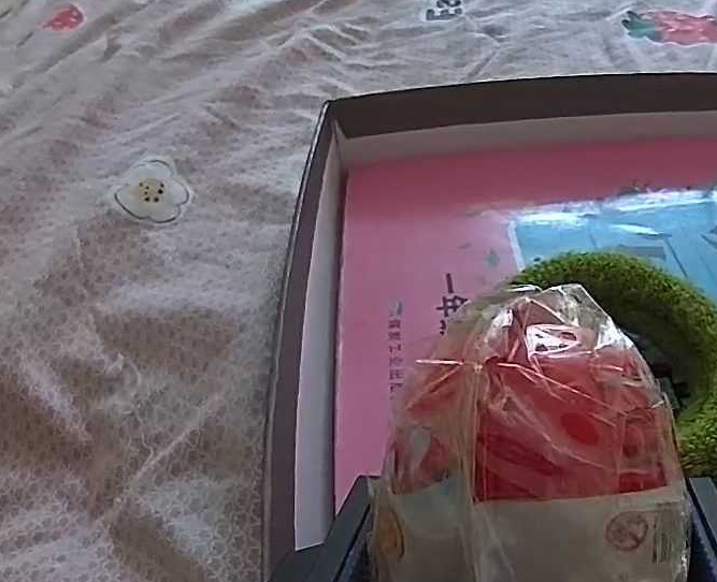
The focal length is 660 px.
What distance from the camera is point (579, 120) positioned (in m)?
0.252

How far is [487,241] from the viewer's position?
8.59 inches

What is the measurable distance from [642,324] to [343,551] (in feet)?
0.335

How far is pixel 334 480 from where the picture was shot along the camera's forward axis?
155mm

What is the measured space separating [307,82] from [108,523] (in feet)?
0.780

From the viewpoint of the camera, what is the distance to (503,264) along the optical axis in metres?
0.209

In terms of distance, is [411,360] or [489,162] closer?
[411,360]

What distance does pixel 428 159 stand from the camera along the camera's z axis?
0.849ft

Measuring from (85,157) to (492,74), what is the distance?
0.206 m

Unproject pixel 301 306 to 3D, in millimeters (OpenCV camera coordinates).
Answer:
(-15, 4, 175)

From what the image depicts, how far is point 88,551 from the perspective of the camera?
0.512 feet

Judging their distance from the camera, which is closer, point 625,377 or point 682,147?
point 625,377

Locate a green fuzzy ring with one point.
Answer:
(703, 380)

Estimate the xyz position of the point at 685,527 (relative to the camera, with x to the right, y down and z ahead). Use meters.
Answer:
(0.047, 0.036, 0.085)

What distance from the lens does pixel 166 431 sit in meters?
0.181

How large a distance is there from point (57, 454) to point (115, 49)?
306 mm

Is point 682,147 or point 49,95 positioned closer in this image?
point 682,147

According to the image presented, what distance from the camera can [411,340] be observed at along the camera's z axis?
187mm

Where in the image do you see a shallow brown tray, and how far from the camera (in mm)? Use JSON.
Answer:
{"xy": [311, 284], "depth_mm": 188}
